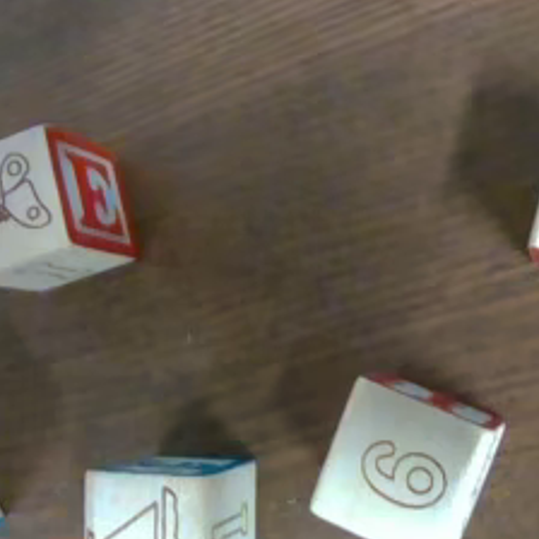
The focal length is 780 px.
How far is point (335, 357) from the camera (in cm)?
19.4
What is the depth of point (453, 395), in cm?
18.7
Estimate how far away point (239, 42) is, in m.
0.20
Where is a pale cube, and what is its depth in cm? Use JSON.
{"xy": [39, 215], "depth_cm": 17.9}
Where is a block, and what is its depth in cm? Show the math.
Location: (419, 441)
Edge pixels: (335, 439), (478, 497)
Apparent size = sqrt((478 - 335)^2 + (497 - 439)^2) = 154 px
Actual size: about 3.1 cm
Distance from the camera = focal length * actual size / apparent size = 780 * 3.1 / 154 = 15.7 cm
